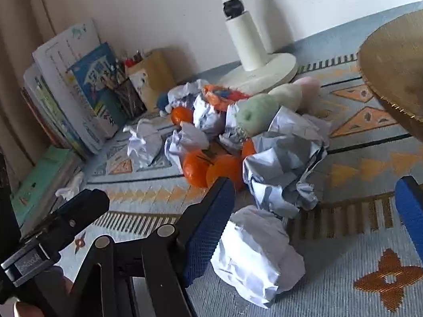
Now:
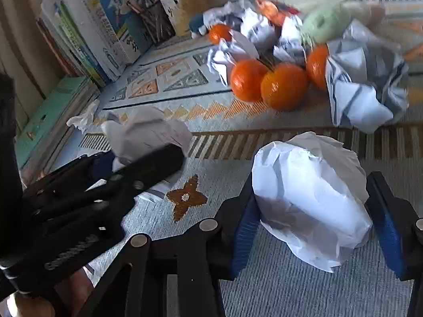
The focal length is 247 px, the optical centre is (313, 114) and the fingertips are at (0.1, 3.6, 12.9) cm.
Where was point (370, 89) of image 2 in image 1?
[278, 188]
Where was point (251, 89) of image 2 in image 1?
[199, 178]
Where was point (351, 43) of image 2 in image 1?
[269, 139]
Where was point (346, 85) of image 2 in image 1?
[258, 184]
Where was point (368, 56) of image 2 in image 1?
[280, 153]
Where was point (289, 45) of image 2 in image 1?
[234, 130]
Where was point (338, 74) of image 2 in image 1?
[250, 176]
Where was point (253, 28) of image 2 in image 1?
[202, 116]
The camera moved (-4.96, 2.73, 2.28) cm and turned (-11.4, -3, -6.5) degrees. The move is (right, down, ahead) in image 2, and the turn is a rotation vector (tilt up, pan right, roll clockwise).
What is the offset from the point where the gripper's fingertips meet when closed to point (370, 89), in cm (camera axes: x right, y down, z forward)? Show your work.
In image 1: (278, 188)
Lens distortion: small
Corrected for the turn = (278, 188) rotated by (11.4, 3, 6.5) degrees = (287, 133)
Shift in x = 287 - 370 = -83 px
Pixels from centre = 287 - 313 = -26 px
Depth = (focal length * move right - pixels from centre * move ahead) / shift = (247 * (-4.96) - (-26) * 2.28) / (-83) = (-1225.12 - (-59.28)) / (-83) = -1165.84 / (-83) = 14.0 cm
Right of the camera ≈ 3.4 cm
Down from the camera ≈ -1.5 cm
Offset = (right, down, depth) - fingertips = (3.4, -1.5, 14.0) - (0.1, 3.6, 12.9) = (3.3, -5.1, 1.1) cm
Between the fingers? no
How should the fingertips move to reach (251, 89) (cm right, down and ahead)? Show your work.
In image 1: (199, 178)
Lens distortion: too large to triangulate
Estimated depth ≈ 20.8 cm
Right of the camera = (x - centre x) * depth / focal length = (251 - 313) * 20.8 / 247 = -5.2 cm
Down from the camera = (y - centre y) * depth / focal length = (89 - 114) * 20.8 / 247 = -2.1 cm
Offset = (right, down, depth) - fingertips = (-5.2, -2.1, 20.8) - (0.1, 3.6, 12.9) = (-5.3, -5.7, 7.9) cm
Between the fingers? no
